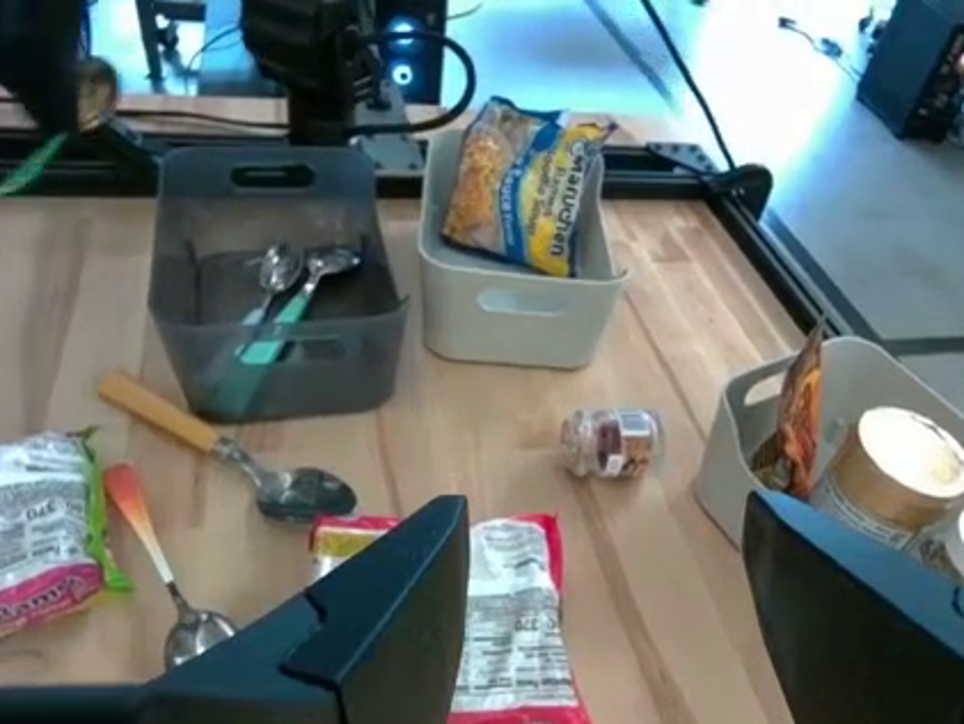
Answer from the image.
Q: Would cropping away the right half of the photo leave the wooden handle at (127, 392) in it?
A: yes
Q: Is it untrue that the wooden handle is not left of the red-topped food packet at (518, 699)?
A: yes
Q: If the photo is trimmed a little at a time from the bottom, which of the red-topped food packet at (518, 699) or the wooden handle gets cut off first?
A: the red-topped food packet
